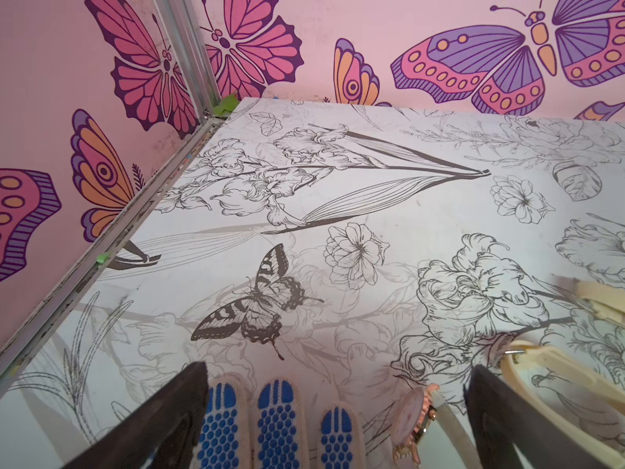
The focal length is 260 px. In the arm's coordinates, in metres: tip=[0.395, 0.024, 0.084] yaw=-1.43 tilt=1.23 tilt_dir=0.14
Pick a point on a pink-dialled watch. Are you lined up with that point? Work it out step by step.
Pink-dialled watch: pixel (414, 414)
Going straight down, the gripper lands at: (338, 418)
Error right in the picture ≈ 0.038 m
Error up in the picture ≈ 0.000 m
Picture right, in the arm's axes = (cos(yaw), sin(yaw)) = (cos(-1.43), sin(-1.43)) = (0.140, -0.990)
Picture up, in the arm's axes = (-sin(yaw), cos(yaw)) = (0.990, 0.140)
Move = error right × picture right + error up × picture up = 0.038 × (0.140, -0.990) + 0.000 × (0.990, 0.140) = (0.005, -0.038) m
New position = tip + move = (0.395, 0.024) + (0.005, -0.038) = (0.400, -0.014) m
Distance to move = √(0.005² + (-0.038)²) = 0.038 m
Lined up (within 0.02 m)? 0.038 ≥ 0.02, so no
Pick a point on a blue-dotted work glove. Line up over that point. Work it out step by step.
Blue-dotted work glove: pixel (277, 423)
Going straight down, the gripper lands at: (338, 418)
Error right in the picture ≈ -0.034 m
Error up in the picture ≈ -0.001 m
Picture right, in the arm's axes = (cos(yaw), sin(yaw)) = (cos(-1.43), sin(-1.43)) = (0.140, -0.990)
Picture up, in the arm's axes = (-sin(yaw), cos(yaw)) = (0.990, 0.140)
Move = error right × picture right + error up × picture up = -0.034 × (0.140, -0.990) + (-0.001) × (0.990, 0.140) = (-0.006, 0.034) m
New position = tip + move = (0.395, 0.024) + (-0.006, 0.034) = (0.389, 0.058) m
Distance to move = √((-0.006)² + 0.034²) = 0.035 m
Lined up before the move (within 0.02 m)? 0.035 ≥ 0.02, so no
